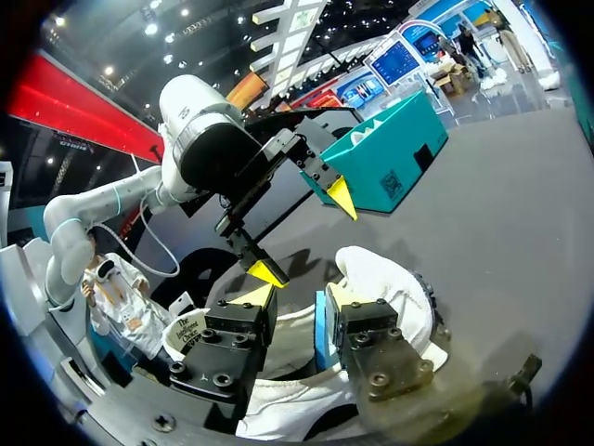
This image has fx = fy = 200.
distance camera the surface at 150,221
2184 mm

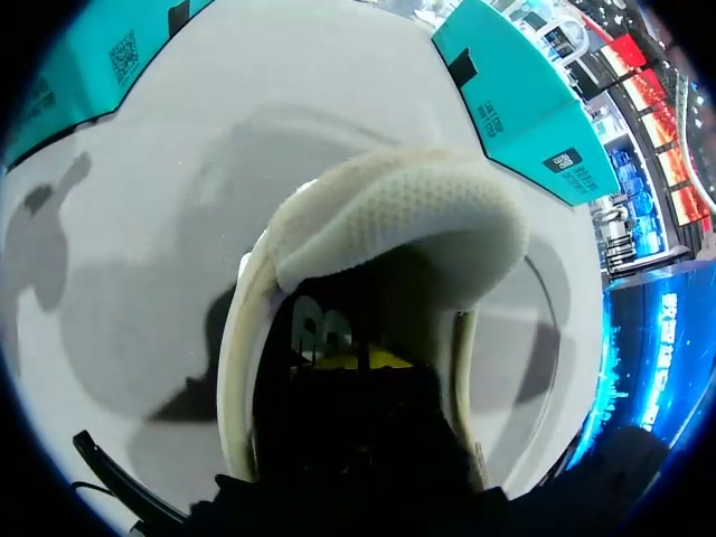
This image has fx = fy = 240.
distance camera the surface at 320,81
171 mm

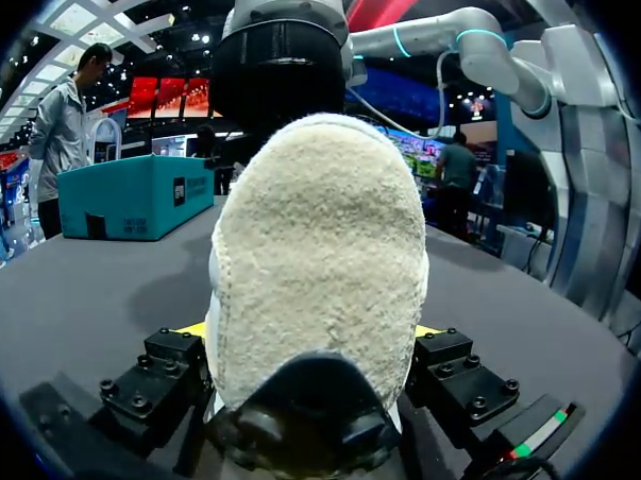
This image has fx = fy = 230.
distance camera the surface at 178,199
371 mm

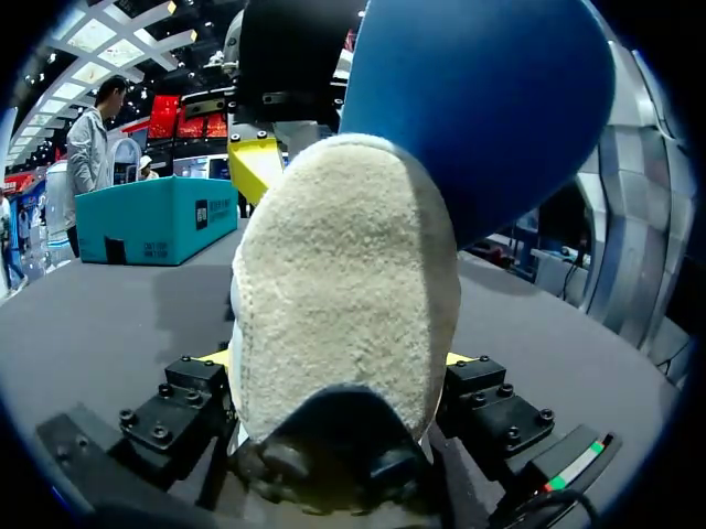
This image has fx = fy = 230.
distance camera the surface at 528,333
182 mm

